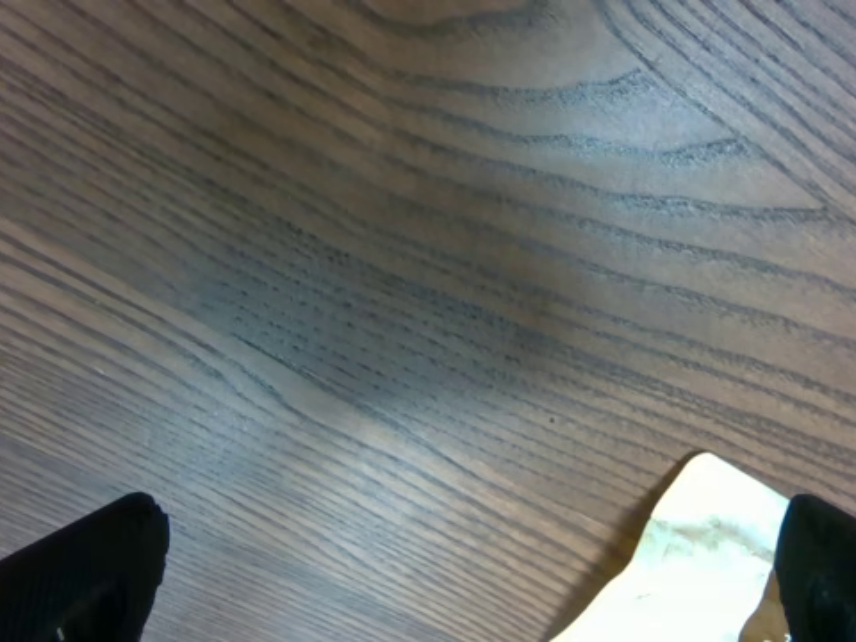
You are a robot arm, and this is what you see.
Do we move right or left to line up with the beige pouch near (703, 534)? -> right
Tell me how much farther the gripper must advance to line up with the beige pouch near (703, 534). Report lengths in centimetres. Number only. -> 7.0
